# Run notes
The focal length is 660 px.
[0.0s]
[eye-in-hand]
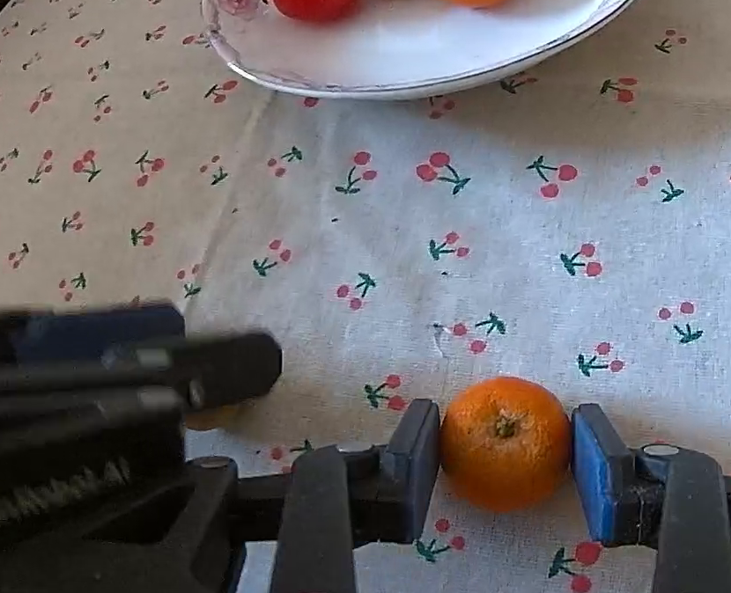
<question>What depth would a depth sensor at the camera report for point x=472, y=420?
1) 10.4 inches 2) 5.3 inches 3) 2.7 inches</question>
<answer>2</answer>
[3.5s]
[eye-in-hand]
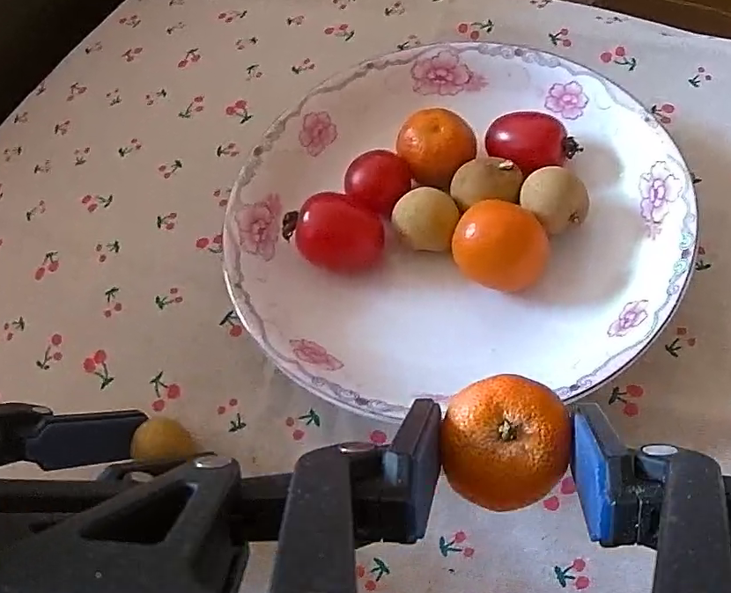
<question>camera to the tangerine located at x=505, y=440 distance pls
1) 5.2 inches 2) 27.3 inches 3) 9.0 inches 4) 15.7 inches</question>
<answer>1</answer>
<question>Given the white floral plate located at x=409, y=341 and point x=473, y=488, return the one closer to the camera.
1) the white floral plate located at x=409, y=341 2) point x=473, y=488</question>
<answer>2</answer>
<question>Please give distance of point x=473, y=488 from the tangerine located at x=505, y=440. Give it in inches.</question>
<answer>0.5 inches.</answer>
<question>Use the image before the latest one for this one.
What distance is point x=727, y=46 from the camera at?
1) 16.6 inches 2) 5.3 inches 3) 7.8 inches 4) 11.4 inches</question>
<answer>3</answer>
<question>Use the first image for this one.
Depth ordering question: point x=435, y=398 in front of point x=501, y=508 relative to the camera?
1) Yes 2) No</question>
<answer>2</answer>
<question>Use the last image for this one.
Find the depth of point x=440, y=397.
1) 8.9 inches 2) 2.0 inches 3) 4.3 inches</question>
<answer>1</answer>
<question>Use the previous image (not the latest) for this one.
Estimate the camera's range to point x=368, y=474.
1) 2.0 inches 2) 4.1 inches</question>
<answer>2</answer>
